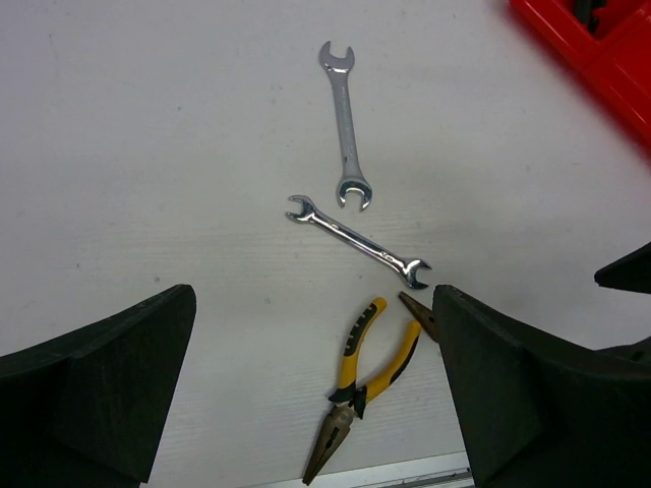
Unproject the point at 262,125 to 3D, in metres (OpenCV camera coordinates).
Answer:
(-0.059, -0.113, 0.360)

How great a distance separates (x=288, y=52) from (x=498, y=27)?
243 mm

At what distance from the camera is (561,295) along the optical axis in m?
0.396

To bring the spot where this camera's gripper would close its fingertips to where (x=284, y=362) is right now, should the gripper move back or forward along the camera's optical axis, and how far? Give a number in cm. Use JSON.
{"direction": "forward", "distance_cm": 18.0}

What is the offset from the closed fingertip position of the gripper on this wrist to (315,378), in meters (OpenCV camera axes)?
(-0.004, 0.092, 0.183)

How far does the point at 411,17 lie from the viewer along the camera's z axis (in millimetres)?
415

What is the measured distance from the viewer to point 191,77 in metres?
0.354

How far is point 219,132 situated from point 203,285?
135mm

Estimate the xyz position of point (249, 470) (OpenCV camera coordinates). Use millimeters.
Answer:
(-62, 173, 310)

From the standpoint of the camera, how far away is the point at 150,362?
11.4 cm

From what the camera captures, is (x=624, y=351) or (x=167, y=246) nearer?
(x=624, y=351)

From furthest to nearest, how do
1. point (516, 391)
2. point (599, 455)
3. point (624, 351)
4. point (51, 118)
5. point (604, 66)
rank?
1. point (604, 66)
2. point (51, 118)
3. point (624, 351)
4. point (516, 391)
5. point (599, 455)

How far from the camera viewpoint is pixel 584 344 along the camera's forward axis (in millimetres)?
392

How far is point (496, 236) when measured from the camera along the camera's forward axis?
0.391 m

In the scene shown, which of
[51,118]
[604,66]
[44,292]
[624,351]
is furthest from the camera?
[604,66]

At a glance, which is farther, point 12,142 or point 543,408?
point 12,142

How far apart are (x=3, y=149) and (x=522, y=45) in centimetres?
51.4

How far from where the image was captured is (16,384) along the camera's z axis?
0.217ft

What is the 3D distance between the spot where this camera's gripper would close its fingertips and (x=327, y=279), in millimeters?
199

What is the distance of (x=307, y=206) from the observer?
0.353m

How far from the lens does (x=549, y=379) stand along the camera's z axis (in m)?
0.071

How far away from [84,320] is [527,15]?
20.26 inches

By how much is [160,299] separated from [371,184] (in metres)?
0.276

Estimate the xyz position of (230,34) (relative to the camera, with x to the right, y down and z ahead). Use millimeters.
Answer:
(-91, -202, 369)

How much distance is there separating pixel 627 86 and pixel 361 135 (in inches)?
11.35

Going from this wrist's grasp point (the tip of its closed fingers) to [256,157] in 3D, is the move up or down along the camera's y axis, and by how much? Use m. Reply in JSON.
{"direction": "up", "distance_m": 0.099}

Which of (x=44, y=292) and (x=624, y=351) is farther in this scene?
(x=44, y=292)
